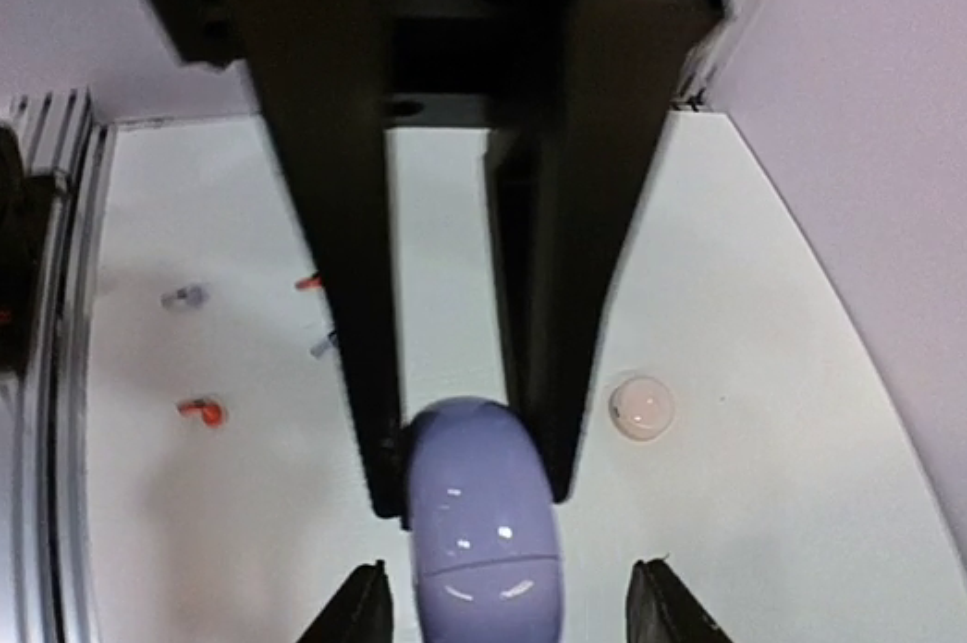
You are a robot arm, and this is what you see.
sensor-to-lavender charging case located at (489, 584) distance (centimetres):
7.1
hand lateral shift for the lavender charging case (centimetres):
left: 0.3
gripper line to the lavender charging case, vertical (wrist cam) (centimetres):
up: 2.1
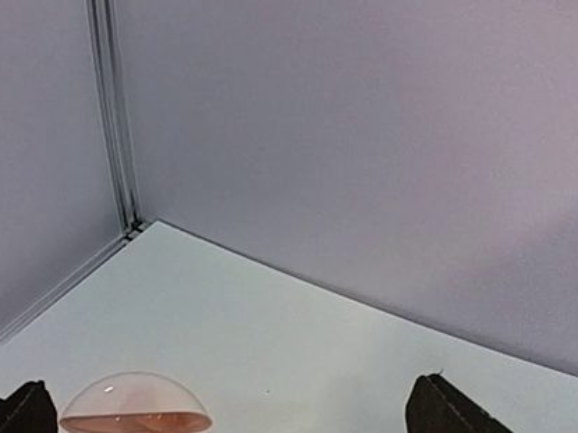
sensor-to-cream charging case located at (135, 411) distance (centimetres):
12.2
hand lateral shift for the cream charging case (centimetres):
left: 2.7
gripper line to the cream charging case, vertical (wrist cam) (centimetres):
down: 2.8
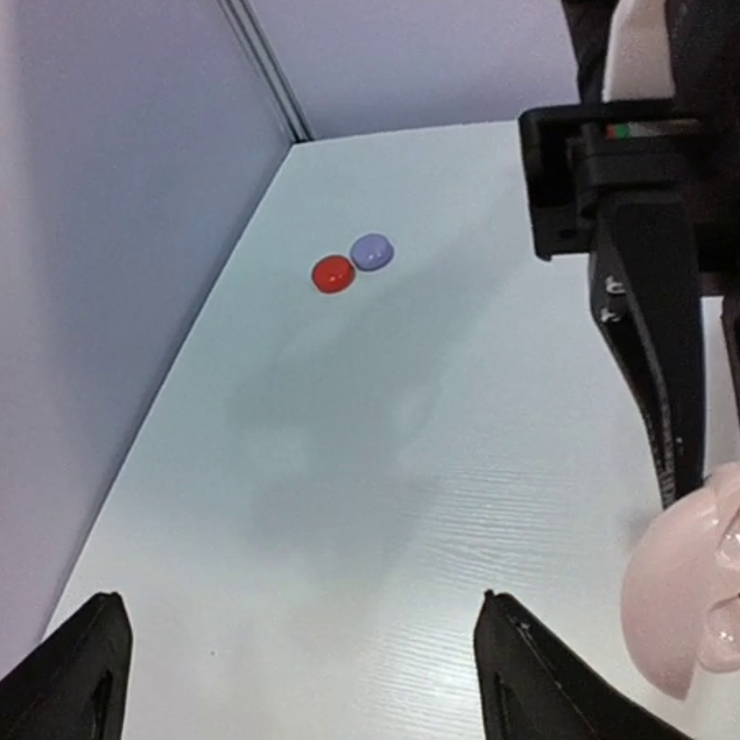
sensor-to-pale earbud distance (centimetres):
8.5
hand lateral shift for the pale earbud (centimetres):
right: 8.0
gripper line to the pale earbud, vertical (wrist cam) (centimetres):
up: 0.8
